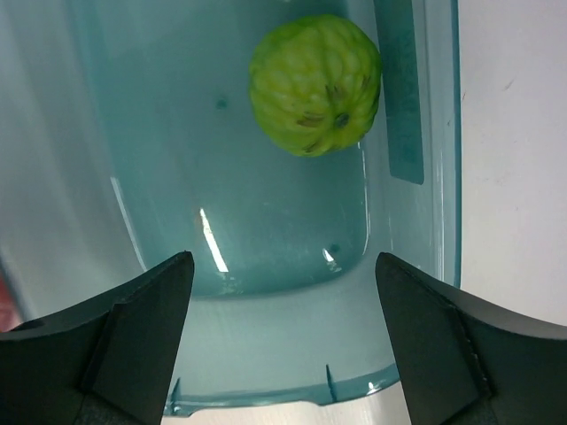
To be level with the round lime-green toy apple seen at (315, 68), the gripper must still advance 8 cm.
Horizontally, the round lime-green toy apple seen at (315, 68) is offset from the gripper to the right.
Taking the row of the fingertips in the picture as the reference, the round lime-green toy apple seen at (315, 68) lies above it.
